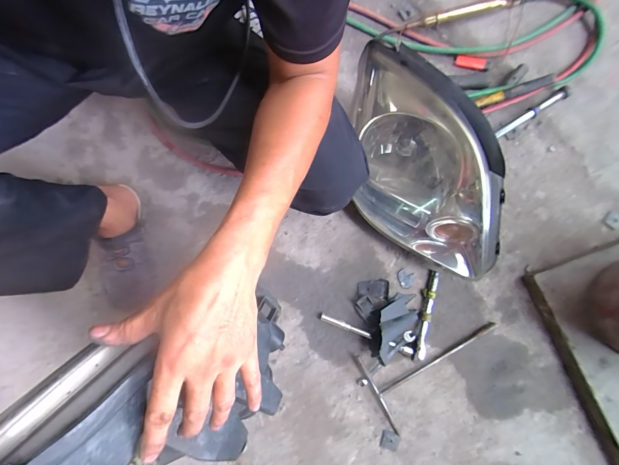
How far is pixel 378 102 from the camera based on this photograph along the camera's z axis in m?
0.538

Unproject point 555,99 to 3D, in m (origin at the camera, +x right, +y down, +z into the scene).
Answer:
(0.535, -0.288, 0.626)

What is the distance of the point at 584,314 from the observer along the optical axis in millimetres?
612

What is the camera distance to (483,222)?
1.600ft

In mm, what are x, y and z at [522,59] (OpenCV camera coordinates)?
(478, -387, 646)

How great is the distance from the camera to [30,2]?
0.217 m

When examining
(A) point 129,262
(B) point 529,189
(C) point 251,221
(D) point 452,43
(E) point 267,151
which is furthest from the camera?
(D) point 452,43

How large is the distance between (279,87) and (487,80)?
604mm

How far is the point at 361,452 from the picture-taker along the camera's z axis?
58.8 centimetres

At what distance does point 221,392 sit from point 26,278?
397 millimetres

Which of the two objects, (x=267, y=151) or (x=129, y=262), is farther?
(x=129, y=262)

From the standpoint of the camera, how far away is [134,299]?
0.556 meters

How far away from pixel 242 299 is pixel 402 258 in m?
0.463

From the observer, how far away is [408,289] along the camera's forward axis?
24.45 inches

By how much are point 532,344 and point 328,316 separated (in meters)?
0.448

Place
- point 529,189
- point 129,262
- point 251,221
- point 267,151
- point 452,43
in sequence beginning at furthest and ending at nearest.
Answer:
point 452,43 > point 529,189 > point 129,262 > point 267,151 > point 251,221

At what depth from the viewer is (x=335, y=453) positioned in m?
0.586

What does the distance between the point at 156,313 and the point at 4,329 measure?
2.149 ft

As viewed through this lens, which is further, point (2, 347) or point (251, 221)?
point (2, 347)

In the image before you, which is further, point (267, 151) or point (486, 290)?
point (486, 290)

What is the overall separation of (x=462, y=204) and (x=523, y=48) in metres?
0.429

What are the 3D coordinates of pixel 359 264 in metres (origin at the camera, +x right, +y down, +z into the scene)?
(0.110, 0.071, 0.632)

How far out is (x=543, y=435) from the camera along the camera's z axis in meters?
0.604
